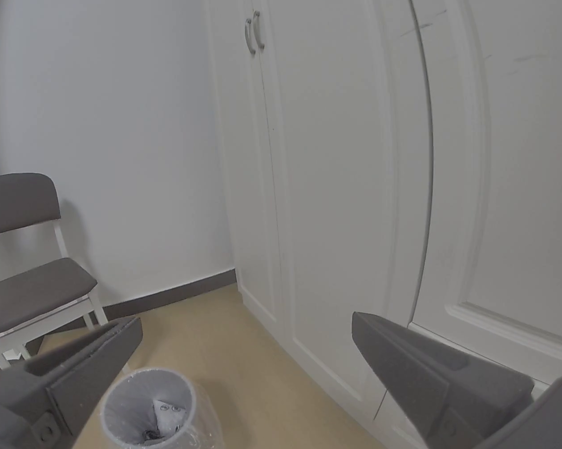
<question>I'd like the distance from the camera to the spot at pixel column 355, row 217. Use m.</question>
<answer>approx. 0.42 m</answer>
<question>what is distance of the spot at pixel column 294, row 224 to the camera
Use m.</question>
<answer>approx. 0.58 m</answer>
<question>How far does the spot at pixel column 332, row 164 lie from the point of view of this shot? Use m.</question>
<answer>approx. 0.43 m</answer>
